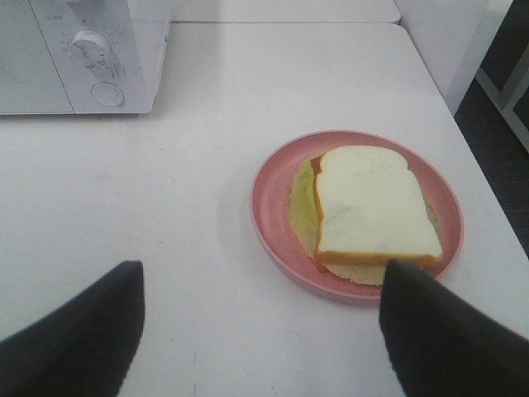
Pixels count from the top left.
Q1. Hooking the button at <109, 95> and towing it rightward across the picture would take it which way, away from the centre or toward the centre?
[A] toward the centre [B] away from the centre
A1. A

Q2. Which way should the microwave at <79, 57> slide to get farther from the centre of the photo, right or left?
[A] left [B] right
A2. A

Q3. Would turning the camera to the right make the button at <109, 95> drift toward the edge of the frame?
[A] yes [B] no
A3. A

